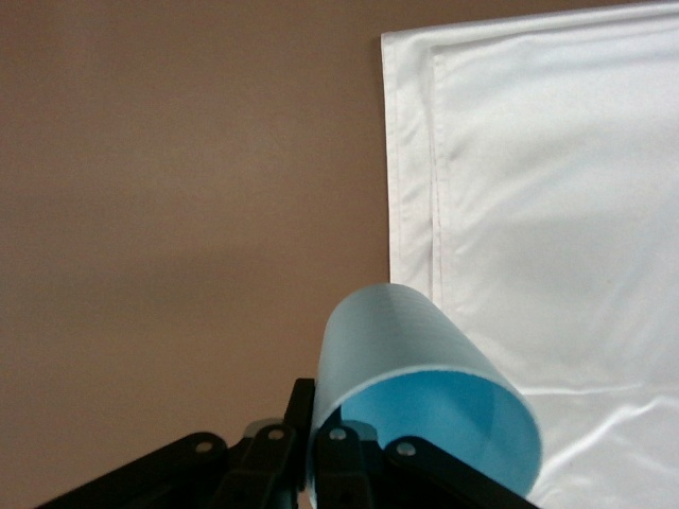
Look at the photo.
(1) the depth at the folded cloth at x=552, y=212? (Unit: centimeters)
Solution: about 39.0 cm
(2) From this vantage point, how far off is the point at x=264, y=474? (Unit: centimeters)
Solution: about 9.3 cm
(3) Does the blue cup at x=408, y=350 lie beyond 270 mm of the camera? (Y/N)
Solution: N
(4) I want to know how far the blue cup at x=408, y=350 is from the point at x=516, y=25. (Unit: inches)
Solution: about 14.0 in
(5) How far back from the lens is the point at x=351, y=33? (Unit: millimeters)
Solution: about 369 mm
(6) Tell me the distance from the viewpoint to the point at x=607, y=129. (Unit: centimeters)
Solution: about 36.9 cm
